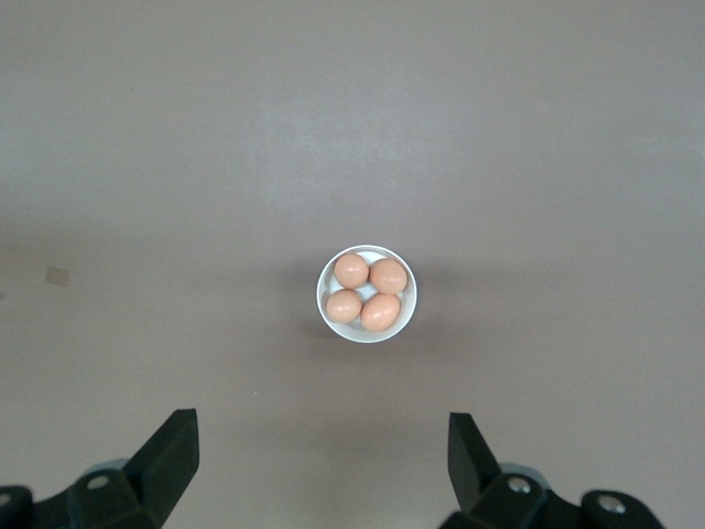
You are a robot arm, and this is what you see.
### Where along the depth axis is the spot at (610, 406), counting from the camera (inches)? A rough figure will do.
23

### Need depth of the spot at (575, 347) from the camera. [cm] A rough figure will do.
57

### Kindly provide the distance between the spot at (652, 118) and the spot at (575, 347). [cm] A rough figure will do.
30

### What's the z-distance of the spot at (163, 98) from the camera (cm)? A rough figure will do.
52

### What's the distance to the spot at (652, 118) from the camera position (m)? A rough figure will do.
0.52

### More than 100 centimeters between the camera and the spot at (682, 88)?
no

